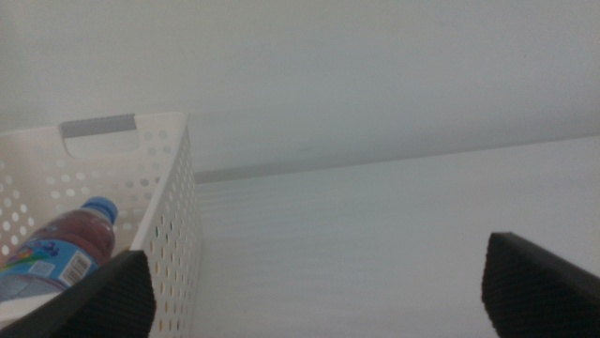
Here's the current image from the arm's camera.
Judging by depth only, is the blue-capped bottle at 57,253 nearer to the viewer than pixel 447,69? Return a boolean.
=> true
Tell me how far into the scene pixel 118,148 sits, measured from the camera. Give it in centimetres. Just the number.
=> 46.7
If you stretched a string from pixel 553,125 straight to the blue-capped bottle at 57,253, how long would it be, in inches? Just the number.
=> 25.5
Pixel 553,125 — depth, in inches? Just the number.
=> 24.9
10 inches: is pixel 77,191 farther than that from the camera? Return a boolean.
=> true
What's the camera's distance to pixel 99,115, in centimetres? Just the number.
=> 58.4
